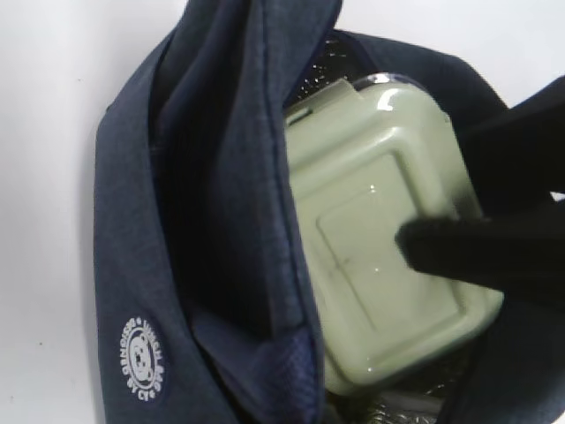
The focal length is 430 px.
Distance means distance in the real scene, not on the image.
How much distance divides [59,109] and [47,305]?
0.09 meters

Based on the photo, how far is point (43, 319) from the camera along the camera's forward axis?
19.9cm

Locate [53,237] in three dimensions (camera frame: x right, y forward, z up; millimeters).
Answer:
(-108, 206, -19)

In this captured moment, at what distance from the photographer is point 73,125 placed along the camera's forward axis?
215mm

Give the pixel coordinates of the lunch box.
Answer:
[380,238]

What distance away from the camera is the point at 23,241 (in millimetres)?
201

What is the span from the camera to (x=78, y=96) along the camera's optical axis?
8.58 inches

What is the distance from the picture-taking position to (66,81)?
21.7cm

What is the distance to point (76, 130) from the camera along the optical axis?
21.5 centimetres

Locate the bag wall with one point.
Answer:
[204, 203]

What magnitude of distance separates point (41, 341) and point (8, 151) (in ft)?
0.29

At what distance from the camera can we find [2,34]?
0.21 m

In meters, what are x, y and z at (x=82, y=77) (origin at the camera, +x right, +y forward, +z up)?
(-0.101, 0.220, 0.060)

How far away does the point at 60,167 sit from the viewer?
0.21 m
